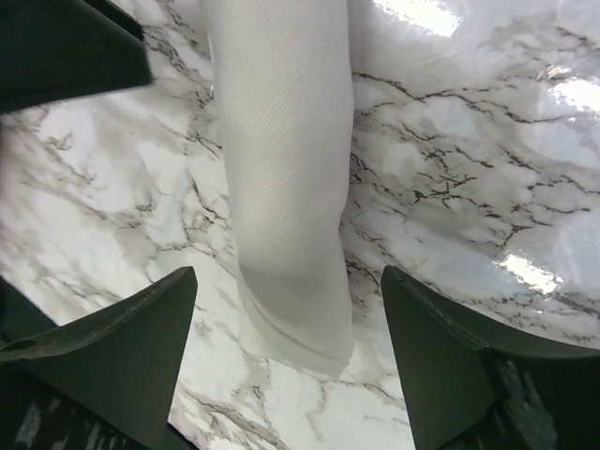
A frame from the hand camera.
I'd like the distance from the camera to the spot at pixel x=368, y=347. [metres]
0.207 meters.
please estimate depth for the spot at pixel x=326, y=228
[metres]
0.151 meters.
What's the distance from my viewpoint to the spot at pixel x=367, y=345? [metres]
0.207 meters.
In this picture, how far from the camera is the spot at pixel x=338, y=167? [metres]
0.148 meters.
The spot at pixel x=57, y=193 is less than 0.1 meters from camera, true? Write 1 for yes and 0 for no.
0
Depth check: is the spot at pixel x=412, y=186 in front of the spot at pixel x=458, y=82 from the camera's point of view? Write 1 for yes and 0 for no.
0
